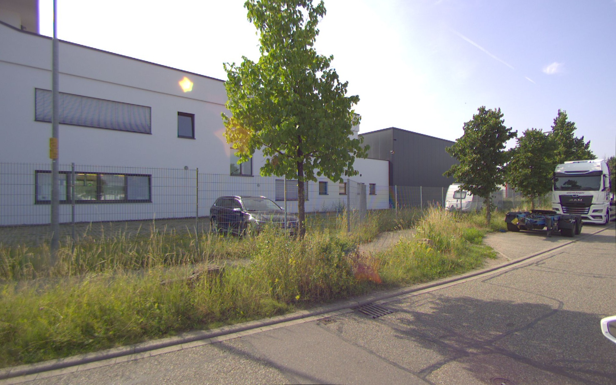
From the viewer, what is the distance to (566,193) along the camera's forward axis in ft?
62.9

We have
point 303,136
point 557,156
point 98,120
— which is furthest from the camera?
point 557,156

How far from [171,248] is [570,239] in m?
14.0

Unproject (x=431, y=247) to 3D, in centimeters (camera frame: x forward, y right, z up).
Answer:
(765, 293, -122)

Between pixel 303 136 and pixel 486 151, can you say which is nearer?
pixel 303 136

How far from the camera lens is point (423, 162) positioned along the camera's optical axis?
123 feet

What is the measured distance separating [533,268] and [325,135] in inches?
227

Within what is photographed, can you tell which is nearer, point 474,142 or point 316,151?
point 316,151

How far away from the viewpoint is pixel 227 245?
827 centimetres

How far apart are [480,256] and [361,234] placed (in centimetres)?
402

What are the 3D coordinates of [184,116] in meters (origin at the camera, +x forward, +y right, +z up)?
(23.40, -9.29, 5.53)

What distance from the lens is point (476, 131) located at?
596 inches

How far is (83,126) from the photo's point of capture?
16603mm

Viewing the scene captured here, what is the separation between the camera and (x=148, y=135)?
18636 mm

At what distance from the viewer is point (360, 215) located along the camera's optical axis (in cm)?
1347

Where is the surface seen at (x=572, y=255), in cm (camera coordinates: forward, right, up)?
(861, 714, -159)

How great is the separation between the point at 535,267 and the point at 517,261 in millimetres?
852

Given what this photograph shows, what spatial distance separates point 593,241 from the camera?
11.4m

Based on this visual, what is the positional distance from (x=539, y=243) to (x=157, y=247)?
12.0m

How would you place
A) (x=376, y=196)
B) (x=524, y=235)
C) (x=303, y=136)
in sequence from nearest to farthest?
1. (x=303, y=136)
2. (x=524, y=235)
3. (x=376, y=196)

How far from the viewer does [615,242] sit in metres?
11.1

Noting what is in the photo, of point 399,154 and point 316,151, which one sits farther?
point 399,154

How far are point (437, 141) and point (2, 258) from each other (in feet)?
134
